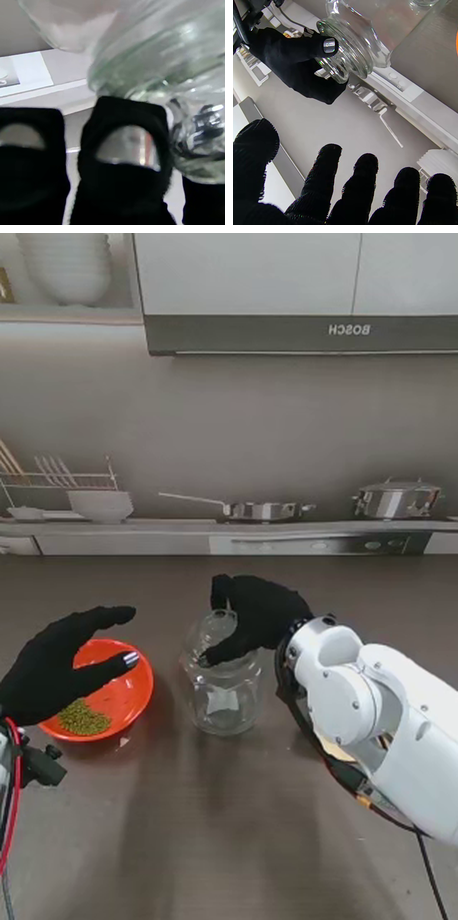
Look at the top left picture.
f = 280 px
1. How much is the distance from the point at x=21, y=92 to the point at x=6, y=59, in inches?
2.1in
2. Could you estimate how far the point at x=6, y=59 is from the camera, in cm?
39.8cm
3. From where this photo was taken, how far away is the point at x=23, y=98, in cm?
38.5cm
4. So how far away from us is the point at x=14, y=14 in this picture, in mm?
301mm
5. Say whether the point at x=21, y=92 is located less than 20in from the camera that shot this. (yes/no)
yes
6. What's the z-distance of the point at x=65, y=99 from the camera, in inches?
15.8in
